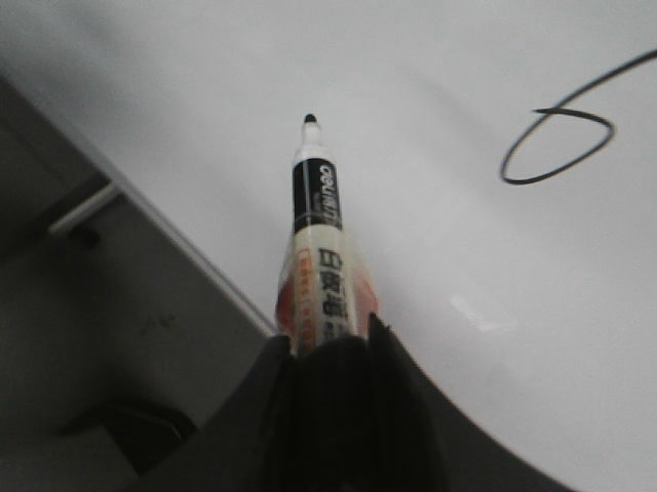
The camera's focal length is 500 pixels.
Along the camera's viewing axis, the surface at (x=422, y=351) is 0.338 metres out.
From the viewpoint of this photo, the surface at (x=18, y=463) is 0.662 metres away.
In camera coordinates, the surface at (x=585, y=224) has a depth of 0.265 metres.
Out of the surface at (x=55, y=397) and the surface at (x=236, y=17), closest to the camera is the surface at (x=236, y=17).
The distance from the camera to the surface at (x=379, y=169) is 0.313 metres.
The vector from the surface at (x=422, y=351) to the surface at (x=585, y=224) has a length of 0.131 metres.
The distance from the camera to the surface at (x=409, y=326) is 0.337 metres.
